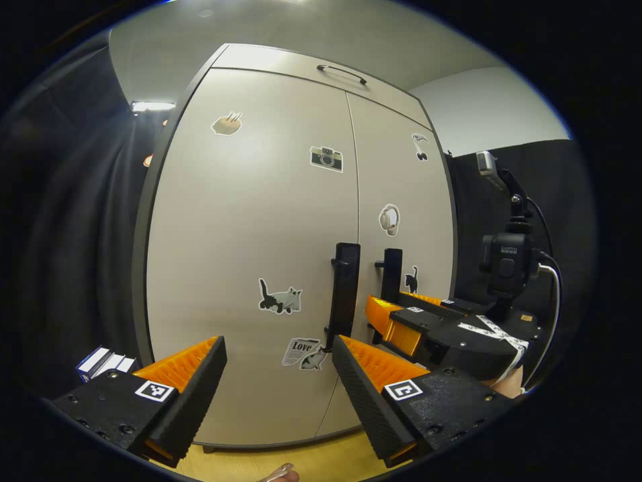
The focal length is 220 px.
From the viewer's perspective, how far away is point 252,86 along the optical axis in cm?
23.9

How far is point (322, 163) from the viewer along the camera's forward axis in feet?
0.88

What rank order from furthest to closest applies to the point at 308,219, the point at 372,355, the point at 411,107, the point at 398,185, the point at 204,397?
1. the point at 411,107
2. the point at 398,185
3. the point at 308,219
4. the point at 372,355
5. the point at 204,397

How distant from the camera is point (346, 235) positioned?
271 millimetres

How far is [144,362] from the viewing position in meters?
0.15

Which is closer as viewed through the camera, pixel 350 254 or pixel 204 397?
pixel 204 397

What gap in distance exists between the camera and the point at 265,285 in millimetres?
224

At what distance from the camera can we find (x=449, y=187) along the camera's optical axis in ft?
1.29

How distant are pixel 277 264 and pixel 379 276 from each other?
0.477 feet

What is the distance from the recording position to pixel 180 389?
0.201ft

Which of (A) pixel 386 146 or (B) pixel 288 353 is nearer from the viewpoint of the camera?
(B) pixel 288 353

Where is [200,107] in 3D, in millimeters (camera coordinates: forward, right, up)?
(204, -152, 212)

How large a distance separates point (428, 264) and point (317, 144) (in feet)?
0.92

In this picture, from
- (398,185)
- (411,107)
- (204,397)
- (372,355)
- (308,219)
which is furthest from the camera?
(411,107)

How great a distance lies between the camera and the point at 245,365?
20.5cm

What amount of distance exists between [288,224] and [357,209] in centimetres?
10.0

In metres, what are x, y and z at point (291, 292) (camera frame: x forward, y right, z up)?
(0.236, -0.032, -0.066)

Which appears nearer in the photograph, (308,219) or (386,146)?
(308,219)

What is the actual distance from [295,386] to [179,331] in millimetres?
176

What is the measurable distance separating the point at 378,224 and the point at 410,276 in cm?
11.1

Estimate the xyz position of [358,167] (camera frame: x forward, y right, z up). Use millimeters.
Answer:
(293, 59, 121)

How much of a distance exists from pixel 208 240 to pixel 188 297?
7.4 centimetres

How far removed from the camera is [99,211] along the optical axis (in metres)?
0.43
